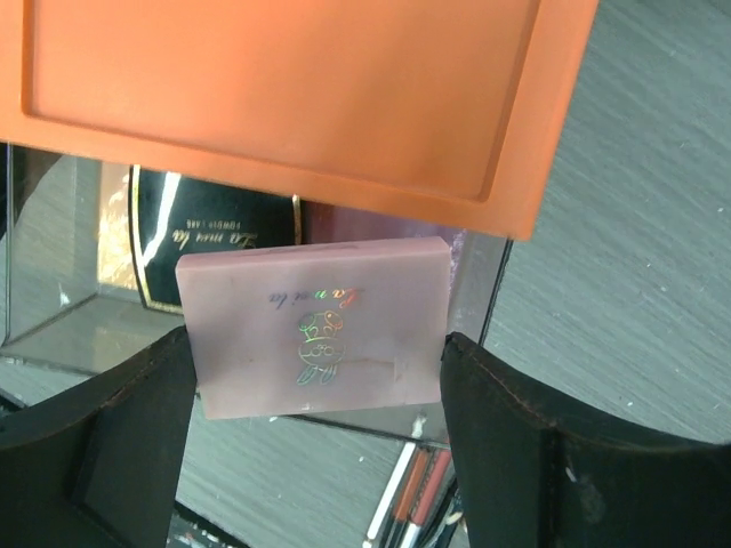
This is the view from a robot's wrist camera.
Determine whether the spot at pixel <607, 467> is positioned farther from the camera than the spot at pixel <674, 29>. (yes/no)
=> No
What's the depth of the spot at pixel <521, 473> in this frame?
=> 3 in
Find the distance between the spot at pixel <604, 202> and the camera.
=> 14 in
